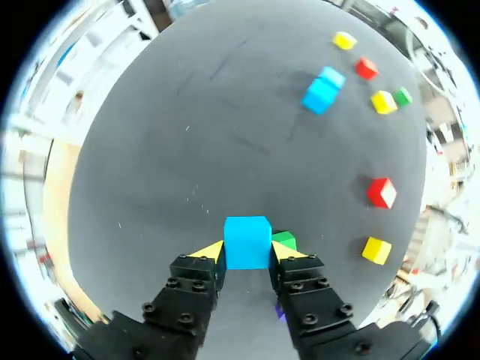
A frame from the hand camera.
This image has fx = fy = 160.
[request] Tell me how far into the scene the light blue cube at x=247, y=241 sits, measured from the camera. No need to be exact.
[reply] Around 10 cm.
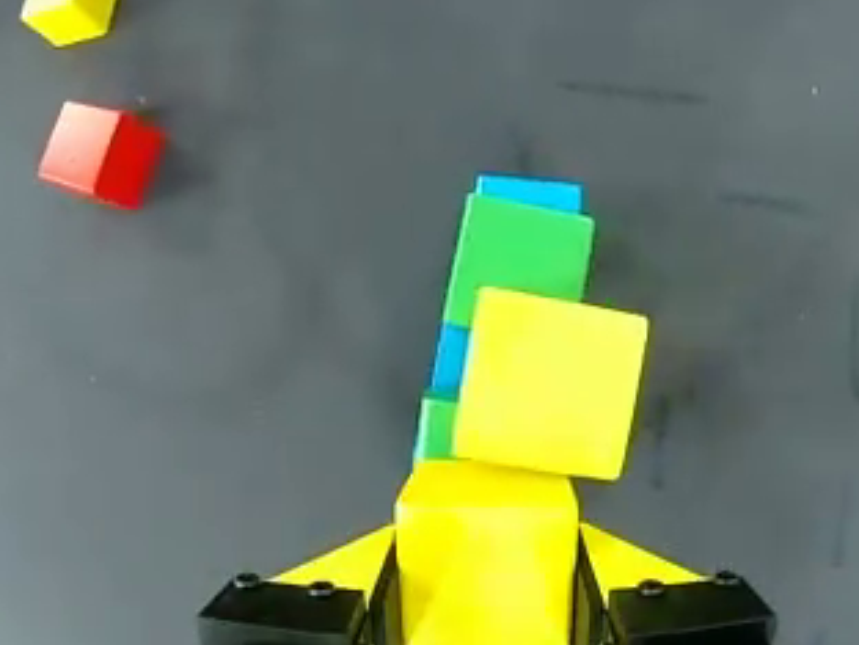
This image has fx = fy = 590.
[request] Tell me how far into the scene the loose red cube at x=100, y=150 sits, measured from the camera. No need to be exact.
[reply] Around 15 cm.
